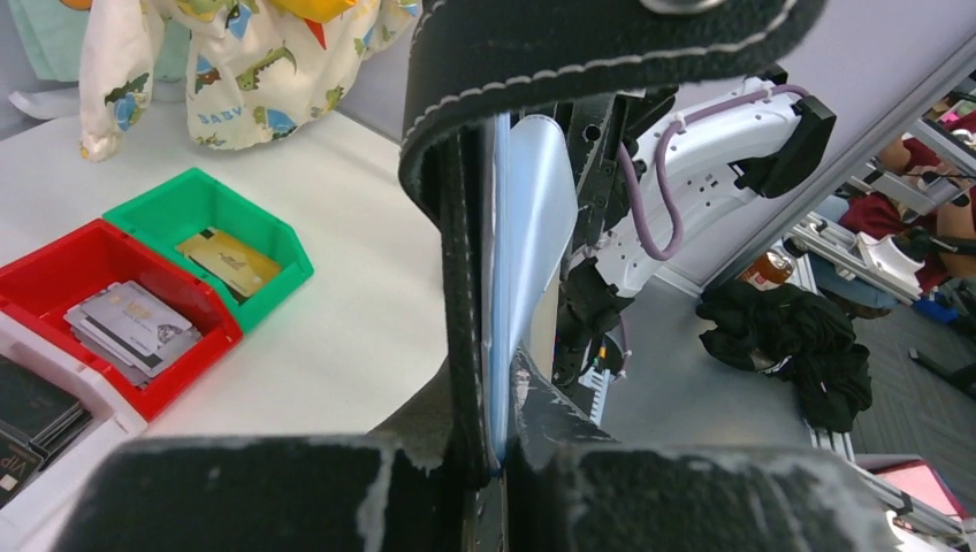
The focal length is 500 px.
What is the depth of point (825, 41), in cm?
66.2
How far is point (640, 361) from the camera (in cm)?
77.7
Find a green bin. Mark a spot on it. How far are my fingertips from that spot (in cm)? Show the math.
Where the fingertips would meet: at (489, 339), depth ≈ 14.9 cm
Green bin: at (191, 204), depth ≈ 58.8 cm
Forward = object depth − fingertip depth = 58.8 − 14.9 = 43.9 cm
Right of the fingertips ≈ -36.1 cm
Down from the fingertips ≈ -10.6 cm
Distance = √(forward² + right² + down²) = √(43.9² + (-36.1)² + (-10.6)²) = 57.8 cm
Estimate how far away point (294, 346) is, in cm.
57.7
